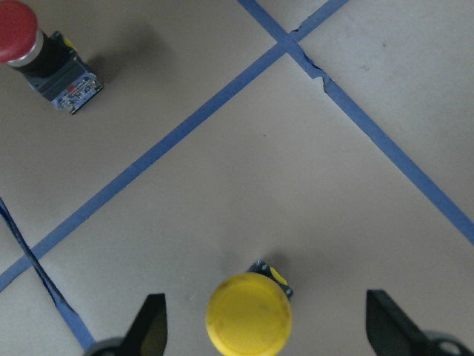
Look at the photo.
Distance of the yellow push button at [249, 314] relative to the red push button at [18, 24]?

approx. 0.205 metres

